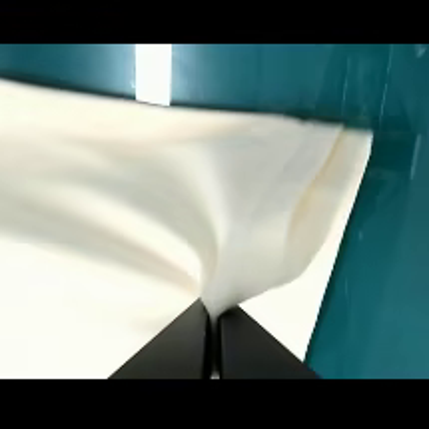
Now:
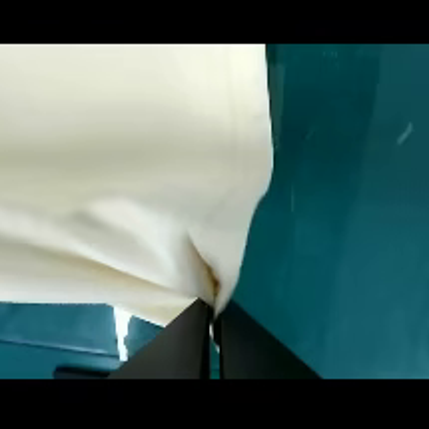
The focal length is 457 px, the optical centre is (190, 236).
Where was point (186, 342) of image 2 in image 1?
on the gripper
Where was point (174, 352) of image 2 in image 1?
on the gripper
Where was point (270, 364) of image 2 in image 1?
on the gripper
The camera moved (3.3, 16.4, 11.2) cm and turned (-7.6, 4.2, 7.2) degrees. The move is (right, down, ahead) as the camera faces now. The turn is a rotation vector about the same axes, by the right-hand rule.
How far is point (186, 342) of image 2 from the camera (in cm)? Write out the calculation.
In image 1: it moves with the camera, so can't triangulate
Depth ≈ 12.5 cm
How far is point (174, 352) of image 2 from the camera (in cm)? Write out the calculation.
In image 1: it moves with the camera, so can't triangulate
Depth ≈ 11.9 cm
